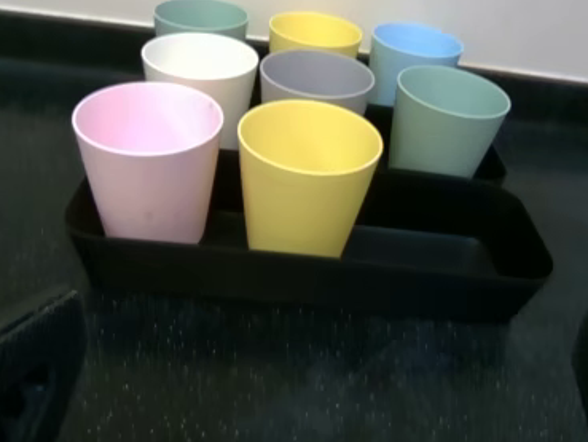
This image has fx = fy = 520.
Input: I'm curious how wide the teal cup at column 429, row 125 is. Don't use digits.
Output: Seven centimetres
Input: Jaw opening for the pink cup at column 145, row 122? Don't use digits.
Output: Six centimetres
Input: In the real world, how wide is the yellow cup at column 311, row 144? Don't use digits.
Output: Six centimetres
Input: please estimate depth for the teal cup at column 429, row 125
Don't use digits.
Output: Thirty-three centimetres
